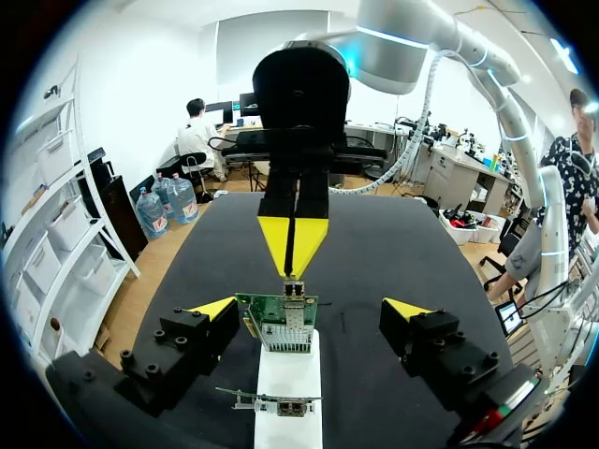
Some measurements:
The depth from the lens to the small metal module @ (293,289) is 14 centimetres.
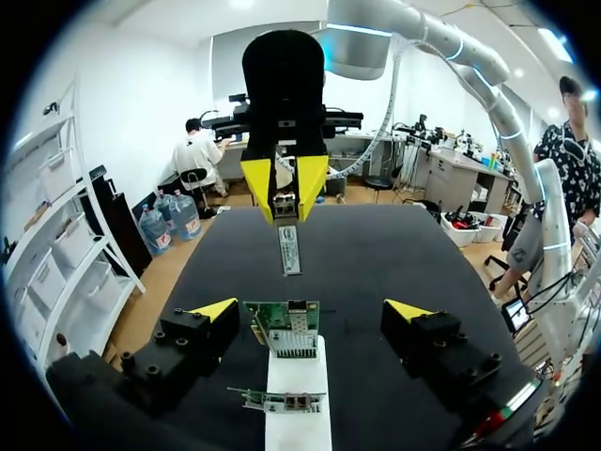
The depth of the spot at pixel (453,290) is 31 centimetres.
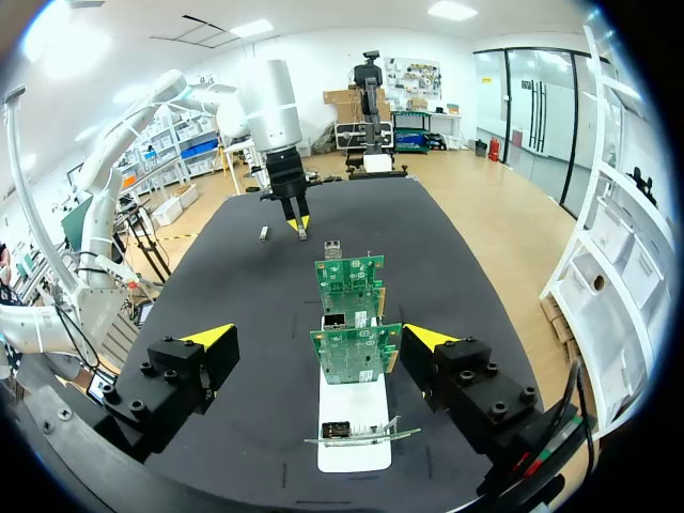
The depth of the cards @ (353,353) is 17 centimetres.
